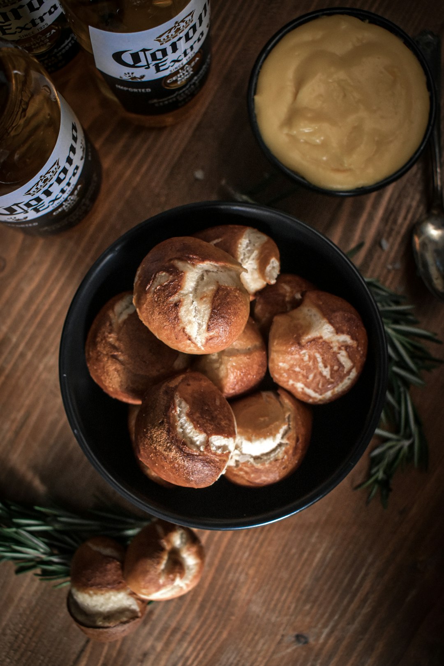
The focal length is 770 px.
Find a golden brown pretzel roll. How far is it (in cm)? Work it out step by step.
Pixel: (185, 431)
Opposite edges: (179, 375), (190, 487)
Span in the image = √((190 − 179)² + (487 − 375)²) = 113 px
Actual span ≈ 5.1 cm
Depth = focal length × actual span / span in the image = 770 × 5.1 / 113 = 34.8 cm
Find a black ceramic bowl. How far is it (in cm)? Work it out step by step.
Pixel: (328, 420)
Opposite edges: (83, 282), (354, 463)
Span in the image = √((354 − 83)² + (463 − 282)²) = 326 px
Actual span ≈ 16.4 cm
Depth = focal length × actual span / span in the image = 770 × 16.4 / 326 = 38.7 cm
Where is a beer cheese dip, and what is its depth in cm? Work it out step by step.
Pixel: (342, 102)
Opposite edges: (270, 52), (414, 152)
Span in the image = √((414 − 270)² + (152 − 52)²) = 175 px
Actual span ≈ 9.1 cm
Depth = focal length × actual span / span in the image = 770 × 9.1 / 175 = 40.0 cm
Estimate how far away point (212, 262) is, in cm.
34.8
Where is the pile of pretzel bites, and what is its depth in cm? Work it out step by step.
Pixel: (223, 359)
Opposite edges: (117, 399), (351, 305)
Span in the image = √((351 − 117)² + (399 − 305)²) = 252 px
Actual span ≈ 12.1 cm
Depth = focal length × actual span / span in the image = 770 × 12.1 / 252 = 37.0 cm
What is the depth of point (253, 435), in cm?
36.7
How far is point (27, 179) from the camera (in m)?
0.359
